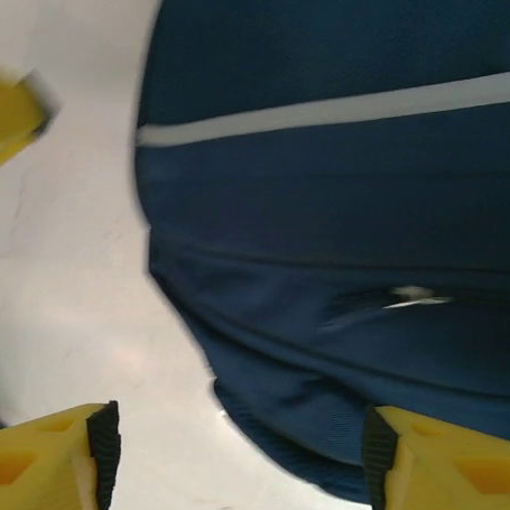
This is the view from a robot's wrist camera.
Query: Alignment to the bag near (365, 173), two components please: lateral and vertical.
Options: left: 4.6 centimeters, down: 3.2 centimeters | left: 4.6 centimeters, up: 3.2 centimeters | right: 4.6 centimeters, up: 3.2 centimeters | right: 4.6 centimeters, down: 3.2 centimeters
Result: right: 4.6 centimeters, up: 3.2 centimeters
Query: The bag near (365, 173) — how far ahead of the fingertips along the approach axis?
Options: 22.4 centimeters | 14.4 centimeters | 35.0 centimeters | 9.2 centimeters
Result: 9.2 centimeters
